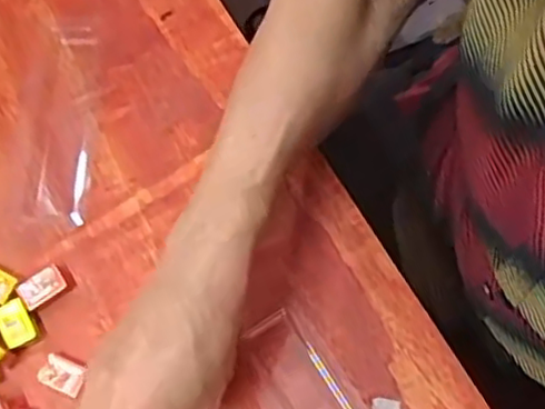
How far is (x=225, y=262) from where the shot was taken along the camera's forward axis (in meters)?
0.333

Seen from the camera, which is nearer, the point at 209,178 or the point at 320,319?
the point at 209,178

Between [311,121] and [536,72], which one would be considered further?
[311,121]

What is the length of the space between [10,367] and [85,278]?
0.062 metres

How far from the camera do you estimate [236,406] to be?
38.3cm

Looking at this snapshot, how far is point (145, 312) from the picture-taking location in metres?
0.333

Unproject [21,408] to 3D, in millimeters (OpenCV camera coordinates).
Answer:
(-135, 112, 400)

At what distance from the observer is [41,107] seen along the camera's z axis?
1.538ft

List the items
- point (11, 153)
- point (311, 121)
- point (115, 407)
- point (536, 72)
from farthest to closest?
point (11, 153) → point (311, 121) → point (115, 407) → point (536, 72)

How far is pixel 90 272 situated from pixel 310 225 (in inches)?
5.15

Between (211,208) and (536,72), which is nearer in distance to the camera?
(536,72)

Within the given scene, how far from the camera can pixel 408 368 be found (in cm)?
37.4

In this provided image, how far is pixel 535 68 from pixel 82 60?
0.297 meters

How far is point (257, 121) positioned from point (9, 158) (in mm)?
182

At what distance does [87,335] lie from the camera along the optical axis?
414 mm

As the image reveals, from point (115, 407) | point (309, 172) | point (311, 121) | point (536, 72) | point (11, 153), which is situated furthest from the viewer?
point (11, 153)

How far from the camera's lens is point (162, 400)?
0.318m

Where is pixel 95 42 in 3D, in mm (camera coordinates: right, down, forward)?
(-110, -102, 475)

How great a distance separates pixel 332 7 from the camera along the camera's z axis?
36.0 cm

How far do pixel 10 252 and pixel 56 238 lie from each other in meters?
0.027

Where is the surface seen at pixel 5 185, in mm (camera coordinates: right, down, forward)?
(-159, -11, 452)

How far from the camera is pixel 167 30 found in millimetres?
471

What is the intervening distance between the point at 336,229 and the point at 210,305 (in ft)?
0.351
